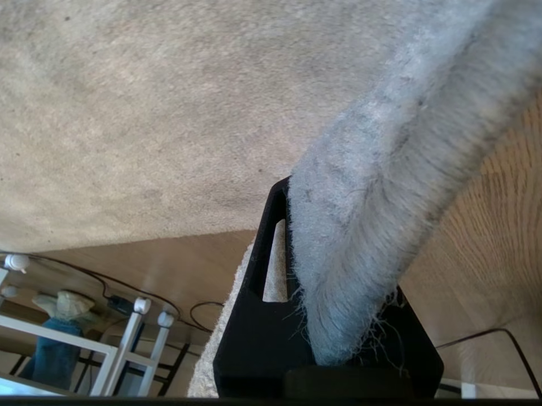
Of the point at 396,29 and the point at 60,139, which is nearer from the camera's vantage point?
the point at 396,29

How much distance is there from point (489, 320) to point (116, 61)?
2.033ft

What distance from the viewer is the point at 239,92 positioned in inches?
11.02

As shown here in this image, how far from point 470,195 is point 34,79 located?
410 millimetres

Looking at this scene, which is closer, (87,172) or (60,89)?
(60,89)

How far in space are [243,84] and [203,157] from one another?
0.11m

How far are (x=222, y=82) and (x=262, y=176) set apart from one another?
0.12 meters

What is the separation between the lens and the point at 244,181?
386 millimetres

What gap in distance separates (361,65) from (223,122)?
0.13m

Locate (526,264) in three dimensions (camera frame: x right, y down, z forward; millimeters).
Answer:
(294, 70, 412)

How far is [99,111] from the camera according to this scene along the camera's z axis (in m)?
0.34

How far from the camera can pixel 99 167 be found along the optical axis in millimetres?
435

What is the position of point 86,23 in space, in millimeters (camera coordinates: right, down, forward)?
(-127, -124, 258)

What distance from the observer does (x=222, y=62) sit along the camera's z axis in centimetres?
25.9

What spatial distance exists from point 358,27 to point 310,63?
3.9 centimetres

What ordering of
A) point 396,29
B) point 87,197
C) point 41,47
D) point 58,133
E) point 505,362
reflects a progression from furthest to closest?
point 505,362 → point 87,197 → point 58,133 → point 41,47 → point 396,29

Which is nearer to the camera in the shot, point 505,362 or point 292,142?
point 292,142

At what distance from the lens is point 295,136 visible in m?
0.31

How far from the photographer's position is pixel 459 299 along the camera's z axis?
0.53m

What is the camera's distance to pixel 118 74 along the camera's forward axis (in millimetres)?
292

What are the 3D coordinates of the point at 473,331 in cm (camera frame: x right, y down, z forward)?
(35.3, 22.3, 62.4)

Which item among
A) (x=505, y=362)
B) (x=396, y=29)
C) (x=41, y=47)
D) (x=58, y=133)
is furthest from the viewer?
(x=505, y=362)

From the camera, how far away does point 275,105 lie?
28.3 cm
